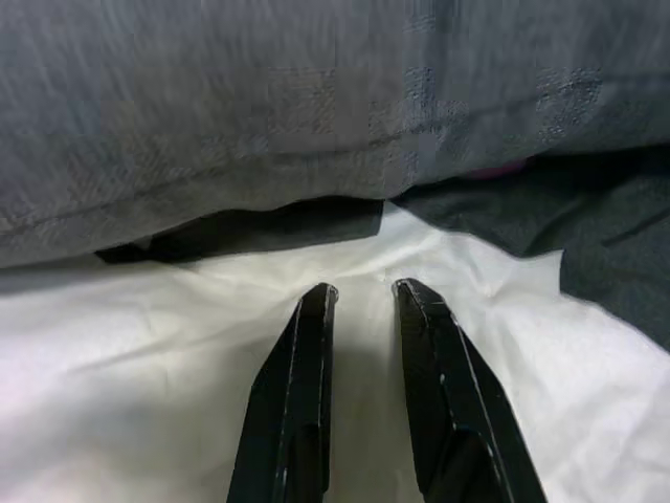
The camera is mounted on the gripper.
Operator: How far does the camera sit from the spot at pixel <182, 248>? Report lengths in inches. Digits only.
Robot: 4.9
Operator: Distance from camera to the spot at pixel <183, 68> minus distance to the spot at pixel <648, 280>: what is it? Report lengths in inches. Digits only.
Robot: -1.8
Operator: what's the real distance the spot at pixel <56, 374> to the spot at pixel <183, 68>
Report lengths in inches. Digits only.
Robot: 2.9
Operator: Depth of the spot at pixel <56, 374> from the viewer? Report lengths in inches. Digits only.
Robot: 3.8
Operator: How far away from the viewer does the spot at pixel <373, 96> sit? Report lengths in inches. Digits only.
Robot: 3.2
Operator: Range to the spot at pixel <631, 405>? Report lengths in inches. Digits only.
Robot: 4.1
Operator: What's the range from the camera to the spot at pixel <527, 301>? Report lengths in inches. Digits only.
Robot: 4.6
